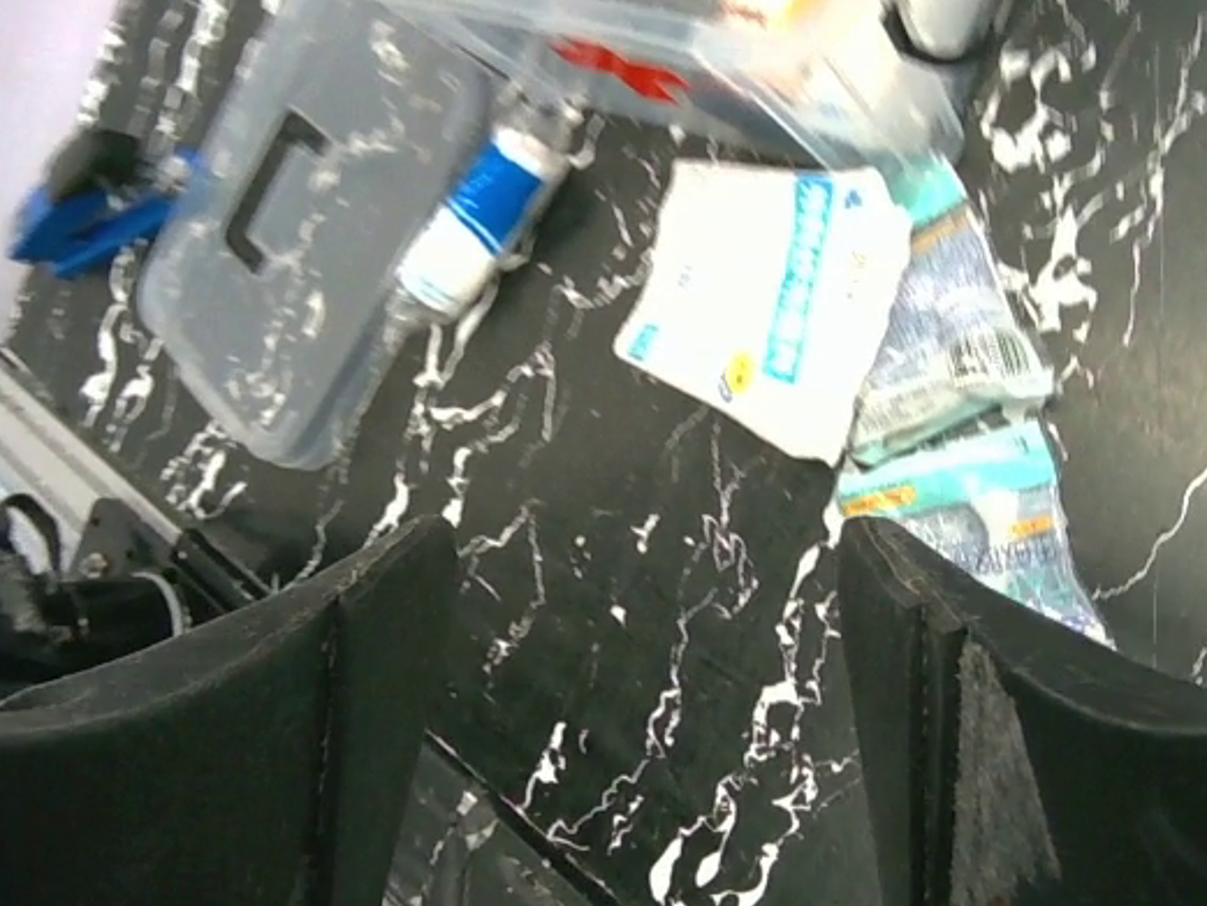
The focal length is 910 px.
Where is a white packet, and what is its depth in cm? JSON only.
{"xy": [777, 265], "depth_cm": 31.7}
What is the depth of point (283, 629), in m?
0.092
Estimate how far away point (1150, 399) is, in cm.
28.1
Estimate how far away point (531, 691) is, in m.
0.380
